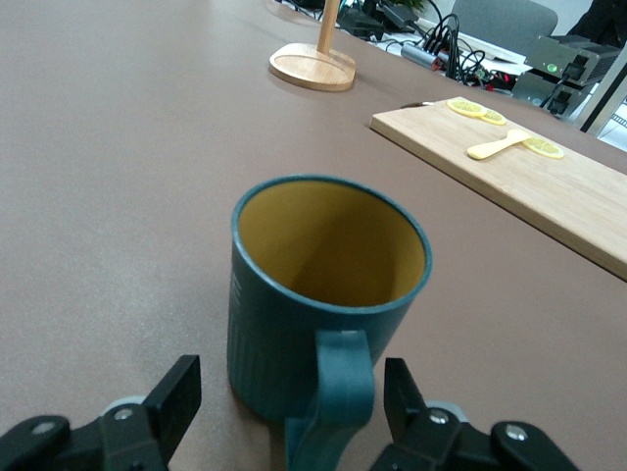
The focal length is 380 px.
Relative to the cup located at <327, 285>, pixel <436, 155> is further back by 214 mm.
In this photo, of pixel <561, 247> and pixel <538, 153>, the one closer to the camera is pixel <561, 247>.
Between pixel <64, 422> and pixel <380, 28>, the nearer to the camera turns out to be pixel <64, 422>.
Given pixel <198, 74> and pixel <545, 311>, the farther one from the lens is pixel <198, 74>.
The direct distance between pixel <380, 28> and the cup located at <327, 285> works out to 966 mm.
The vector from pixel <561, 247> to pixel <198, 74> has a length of 488 mm.
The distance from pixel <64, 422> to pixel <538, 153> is 562 mm.
